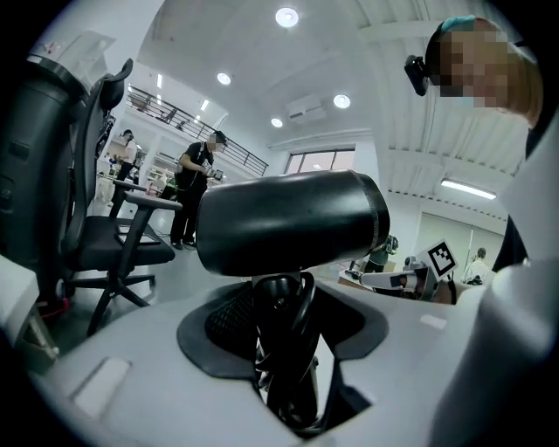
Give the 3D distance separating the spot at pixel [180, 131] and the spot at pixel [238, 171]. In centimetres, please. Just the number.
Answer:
290.5
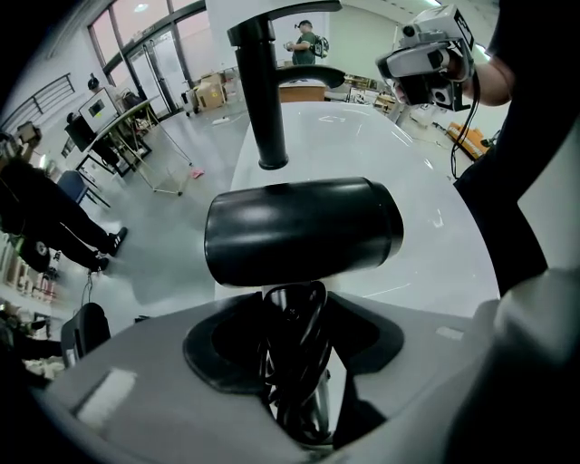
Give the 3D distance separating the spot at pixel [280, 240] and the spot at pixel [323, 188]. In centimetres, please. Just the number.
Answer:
4.9
